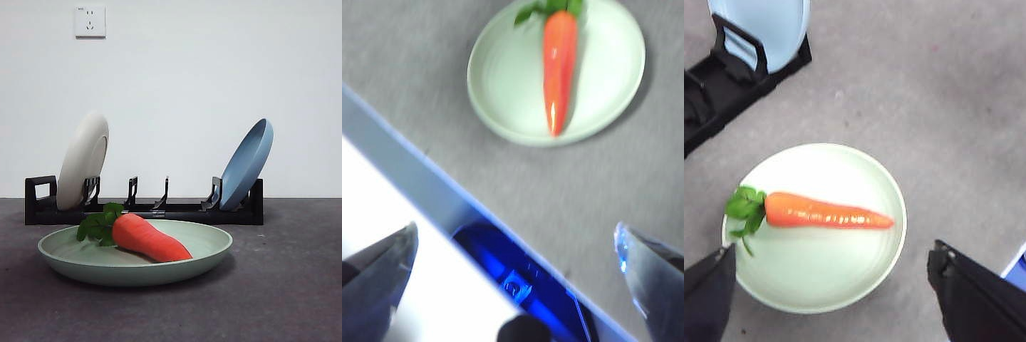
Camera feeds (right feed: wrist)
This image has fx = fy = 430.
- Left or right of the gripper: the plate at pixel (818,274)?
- That's left.
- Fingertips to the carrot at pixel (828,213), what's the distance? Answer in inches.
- Approximately 13.4 inches.
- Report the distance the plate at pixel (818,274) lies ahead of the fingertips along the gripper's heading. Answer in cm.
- Estimated 27.1 centimeters.
